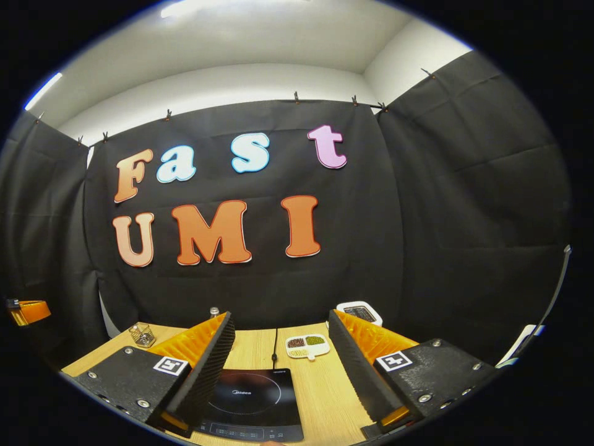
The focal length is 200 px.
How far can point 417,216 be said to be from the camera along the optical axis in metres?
0.836

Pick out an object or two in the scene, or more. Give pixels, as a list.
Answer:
- induction cooktop [251,402]

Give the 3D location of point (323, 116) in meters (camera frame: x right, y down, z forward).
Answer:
(0.165, -0.668, 0.953)

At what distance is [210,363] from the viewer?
71mm

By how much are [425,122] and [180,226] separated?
4.342 ft

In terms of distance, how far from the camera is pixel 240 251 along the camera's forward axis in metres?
0.829

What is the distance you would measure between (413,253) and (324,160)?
678 mm

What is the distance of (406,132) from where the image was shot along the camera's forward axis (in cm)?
85.1

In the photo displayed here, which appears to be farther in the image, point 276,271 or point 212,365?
point 276,271

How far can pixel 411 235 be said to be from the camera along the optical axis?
34.03 inches

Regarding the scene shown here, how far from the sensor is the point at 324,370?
1.433 ft

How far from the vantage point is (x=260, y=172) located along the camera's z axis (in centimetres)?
87.4

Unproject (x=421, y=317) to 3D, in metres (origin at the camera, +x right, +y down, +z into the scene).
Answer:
(0.634, 0.517, 0.732)

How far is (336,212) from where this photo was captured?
0.896 metres

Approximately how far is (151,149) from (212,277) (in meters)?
0.863

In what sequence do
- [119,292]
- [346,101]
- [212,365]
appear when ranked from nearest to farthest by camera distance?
[212,365]
[119,292]
[346,101]

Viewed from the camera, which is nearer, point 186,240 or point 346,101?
point 186,240

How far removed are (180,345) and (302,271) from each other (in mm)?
799
